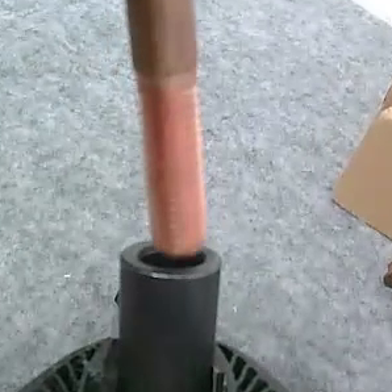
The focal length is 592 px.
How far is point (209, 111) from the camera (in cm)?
36.9
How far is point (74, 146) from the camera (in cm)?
32.5
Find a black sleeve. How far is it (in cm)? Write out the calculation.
Location: (166, 337)
Edges: (118, 341), (216, 346)
Span in the image = sqrt((216 - 118)^2 + (346 - 341)^2) = 98 px
Physical span: about 2.0 cm
Depth = focal length * physical span / span in the image = 592 * 2.0 / 98 = 12.1 cm
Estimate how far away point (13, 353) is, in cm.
24.9
